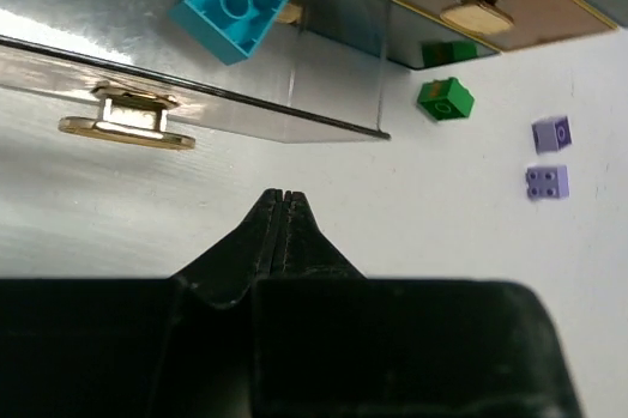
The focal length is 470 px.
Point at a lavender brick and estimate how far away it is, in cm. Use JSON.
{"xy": [548, 180], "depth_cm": 47.1}
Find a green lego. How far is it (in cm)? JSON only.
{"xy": [445, 98], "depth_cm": 37.7}
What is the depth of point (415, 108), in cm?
39.4
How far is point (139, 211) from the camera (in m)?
0.262
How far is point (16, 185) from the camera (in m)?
0.228
